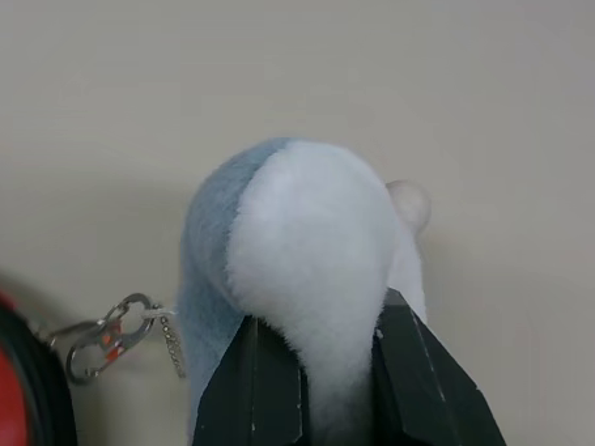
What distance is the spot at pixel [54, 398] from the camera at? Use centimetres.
15.5 cm
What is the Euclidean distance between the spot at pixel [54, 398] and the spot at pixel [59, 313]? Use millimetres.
30 mm
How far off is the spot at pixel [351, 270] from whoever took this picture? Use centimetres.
7.0 cm
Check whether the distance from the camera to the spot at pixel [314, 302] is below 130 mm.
yes
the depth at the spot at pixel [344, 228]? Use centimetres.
7.1 cm
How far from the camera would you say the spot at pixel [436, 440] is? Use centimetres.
6.0 cm
